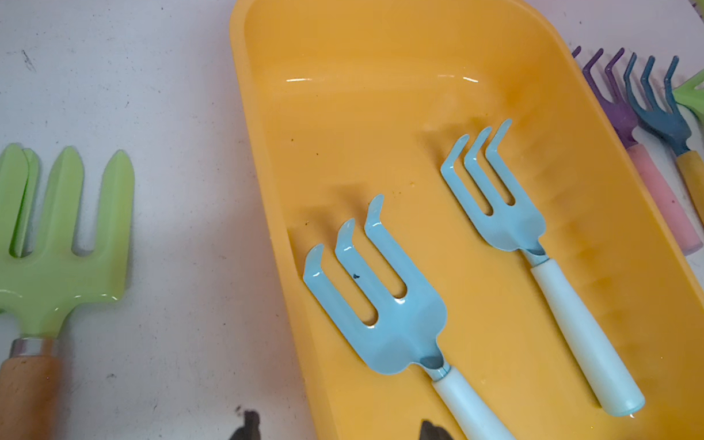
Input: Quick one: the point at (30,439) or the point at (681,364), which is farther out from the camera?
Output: point at (681,364)
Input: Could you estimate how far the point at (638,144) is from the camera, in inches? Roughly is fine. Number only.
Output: 15
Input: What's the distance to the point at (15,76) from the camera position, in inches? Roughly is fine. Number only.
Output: 9
